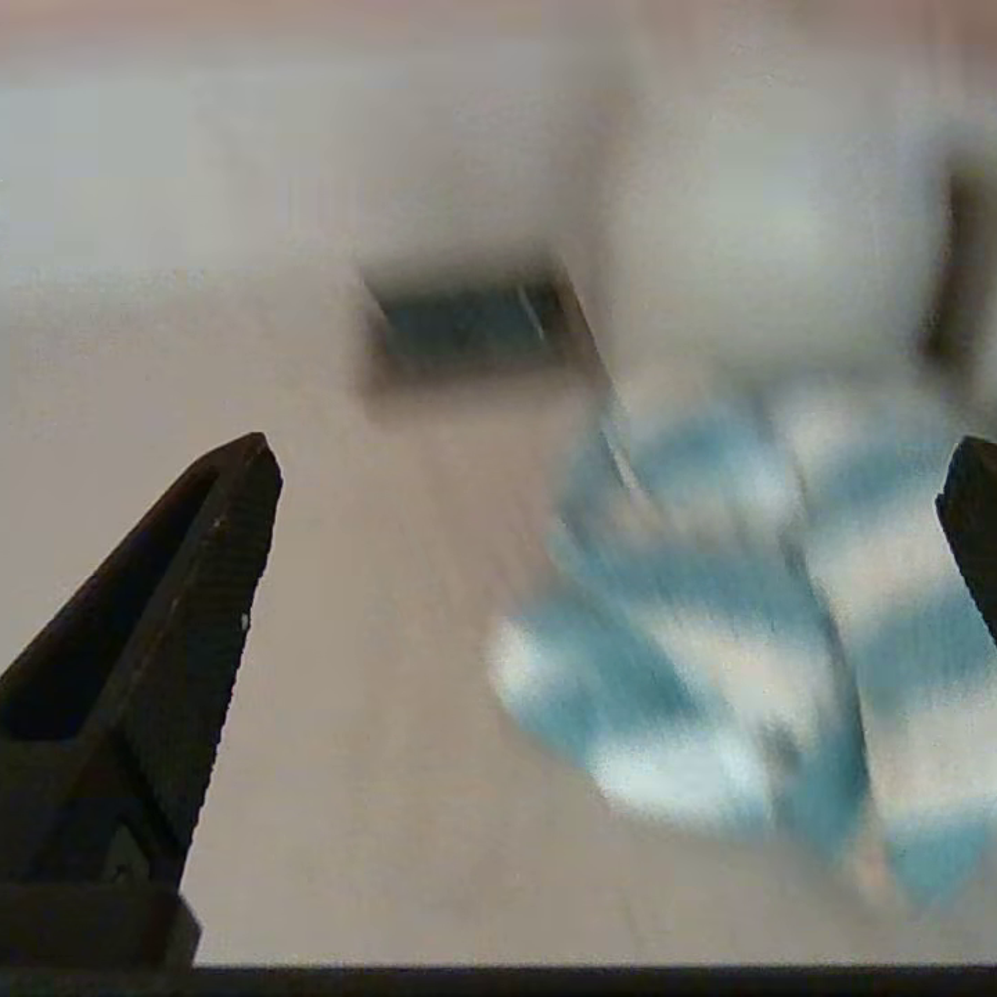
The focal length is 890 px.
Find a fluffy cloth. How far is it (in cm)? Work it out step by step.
Position in the image: (747, 662)
Opposite edges: (726, 833), (873, 392)
Apparent size = √((873 - 726)² + (833 - 392)²) = 465 px
Real size ≈ 16.2 cm
Depth = focal length × real size / apparent size = 890 × 16.2 / 465 = 31.0 cm
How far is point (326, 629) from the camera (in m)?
0.39
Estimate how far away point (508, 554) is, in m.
0.42
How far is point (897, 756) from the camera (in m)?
0.26
